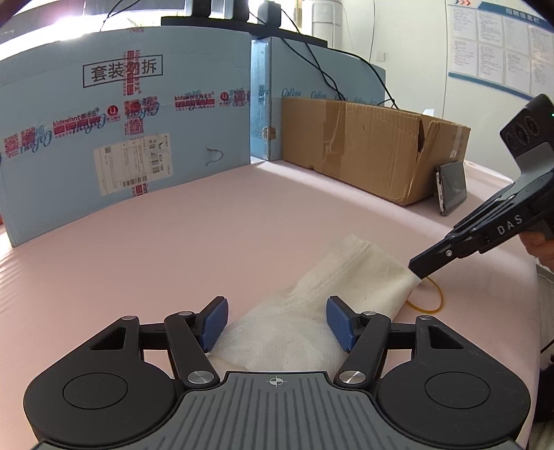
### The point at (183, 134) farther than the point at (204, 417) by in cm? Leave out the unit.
34.5

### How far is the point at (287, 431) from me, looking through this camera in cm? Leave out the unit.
4.2

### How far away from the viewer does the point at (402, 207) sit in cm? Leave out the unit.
35.5

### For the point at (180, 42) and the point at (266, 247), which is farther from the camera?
point at (180, 42)

